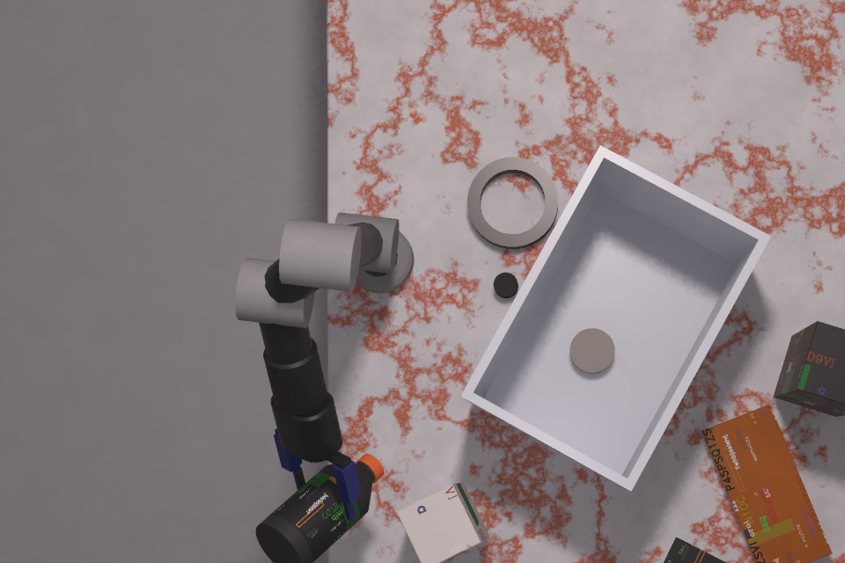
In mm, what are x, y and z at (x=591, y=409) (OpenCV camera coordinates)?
(196, 148, 1981)

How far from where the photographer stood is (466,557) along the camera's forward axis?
1978 mm

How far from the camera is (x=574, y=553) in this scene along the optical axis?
1.968 meters

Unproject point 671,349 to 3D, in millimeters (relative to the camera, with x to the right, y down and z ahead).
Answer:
(287, 79, 1981)

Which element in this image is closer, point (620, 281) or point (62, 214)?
point (620, 281)

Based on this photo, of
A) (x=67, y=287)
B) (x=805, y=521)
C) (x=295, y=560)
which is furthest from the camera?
(x=67, y=287)

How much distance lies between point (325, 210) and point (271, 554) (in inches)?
39.02

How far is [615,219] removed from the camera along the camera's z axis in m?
2.002

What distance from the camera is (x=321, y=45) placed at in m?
2.719

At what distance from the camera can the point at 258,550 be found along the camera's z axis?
2641mm

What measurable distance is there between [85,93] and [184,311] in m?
0.388

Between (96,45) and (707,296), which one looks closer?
(707,296)

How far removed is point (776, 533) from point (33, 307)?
130.3 cm

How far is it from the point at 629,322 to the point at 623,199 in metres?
0.143

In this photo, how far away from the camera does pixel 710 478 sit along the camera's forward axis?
1.964m

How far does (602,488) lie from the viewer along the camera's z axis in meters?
1.973

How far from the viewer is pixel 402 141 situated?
2.036 metres
